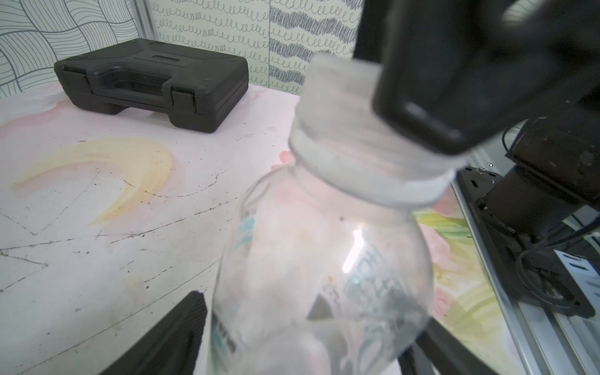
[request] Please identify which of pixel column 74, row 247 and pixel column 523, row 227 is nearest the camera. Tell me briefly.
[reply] Pixel column 74, row 247 is nearer the lens.
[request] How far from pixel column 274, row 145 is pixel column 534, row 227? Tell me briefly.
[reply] I get 32.4 centimetres.
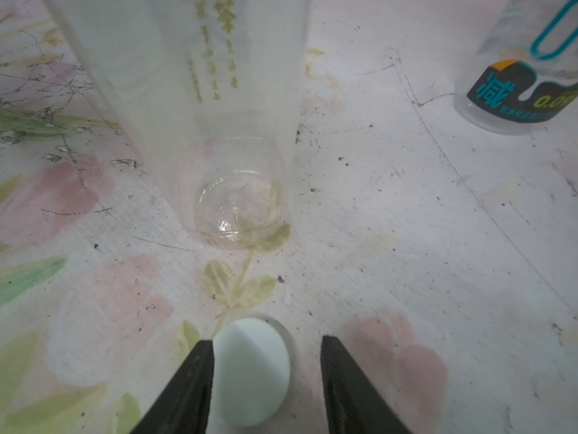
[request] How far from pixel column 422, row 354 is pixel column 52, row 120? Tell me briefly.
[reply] I get 30.2 centimetres.
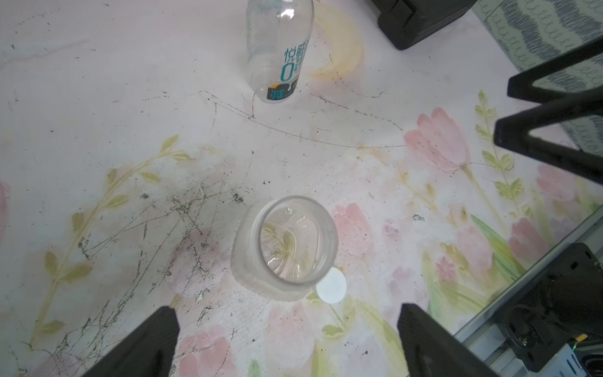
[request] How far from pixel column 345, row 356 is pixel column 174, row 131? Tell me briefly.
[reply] I get 33.6 centimetres.
